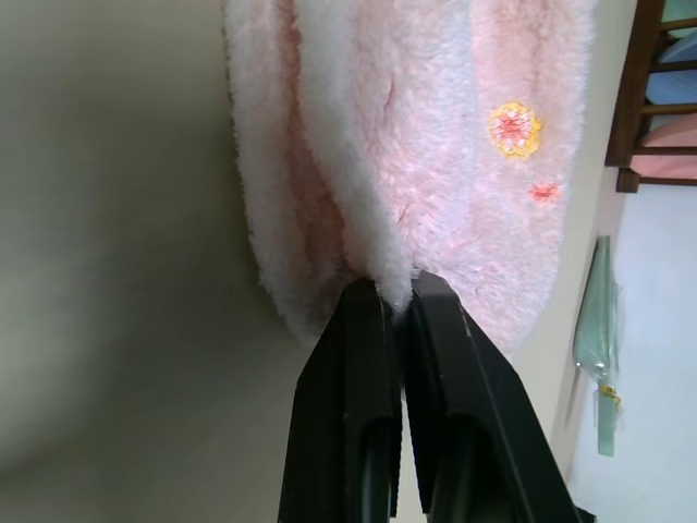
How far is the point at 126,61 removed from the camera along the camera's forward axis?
0.066m

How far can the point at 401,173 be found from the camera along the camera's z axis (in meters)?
0.087

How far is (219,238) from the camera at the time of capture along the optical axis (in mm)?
76

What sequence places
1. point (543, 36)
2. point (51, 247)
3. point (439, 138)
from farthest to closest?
point (543, 36), point (439, 138), point (51, 247)

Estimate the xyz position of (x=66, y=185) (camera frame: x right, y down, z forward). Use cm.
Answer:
(-4.0, -1.1, 6.1)

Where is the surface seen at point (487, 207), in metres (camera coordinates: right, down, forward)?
(0.041, -0.015, 0.121)

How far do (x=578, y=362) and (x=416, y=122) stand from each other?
49.1 cm

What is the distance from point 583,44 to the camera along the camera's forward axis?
0.125 metres

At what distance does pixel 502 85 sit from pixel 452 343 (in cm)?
8.8

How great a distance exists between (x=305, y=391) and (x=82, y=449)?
3.6 centimetres

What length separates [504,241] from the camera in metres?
0.122

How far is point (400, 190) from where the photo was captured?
8.8 cm

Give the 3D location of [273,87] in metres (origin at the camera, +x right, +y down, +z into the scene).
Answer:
(-0.012, -0.029, 0.072)

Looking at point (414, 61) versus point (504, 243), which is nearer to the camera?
point (414, 61)

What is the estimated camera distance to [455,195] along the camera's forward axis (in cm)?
10.1

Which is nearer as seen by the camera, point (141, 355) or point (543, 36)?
point (141, 355)

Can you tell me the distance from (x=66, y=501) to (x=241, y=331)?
0.037 m

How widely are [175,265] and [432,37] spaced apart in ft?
0.201

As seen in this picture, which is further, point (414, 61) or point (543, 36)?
point (543, 36)

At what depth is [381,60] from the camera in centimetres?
7.3

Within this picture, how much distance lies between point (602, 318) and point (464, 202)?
1.406 feet

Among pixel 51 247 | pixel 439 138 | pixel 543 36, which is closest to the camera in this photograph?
pixel 51 247

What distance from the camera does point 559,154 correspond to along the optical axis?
0.131m
